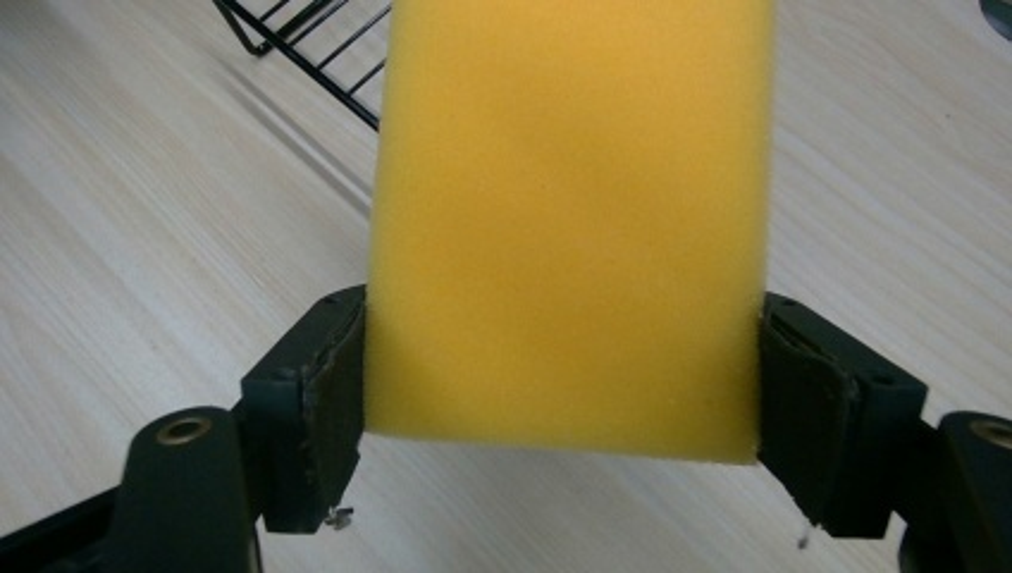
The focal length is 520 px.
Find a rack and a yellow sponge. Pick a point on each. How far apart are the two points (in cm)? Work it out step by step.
Rack: at (335, 46), depth ≈ 25.2 cm
Yellow sponge: at (571, 211), depth ≈ 8.7 cm
Offset in the image plane ≈ 14.0 cm
Depth offset = 25.2 - 8.7 = 16.5 cm
Distance = √(offset in the image plane² + depth offset²) = √(14.0² + 16.5²) = 21.6 cm
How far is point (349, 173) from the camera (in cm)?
23.4
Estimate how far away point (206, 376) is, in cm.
20.7
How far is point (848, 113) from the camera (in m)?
0.251
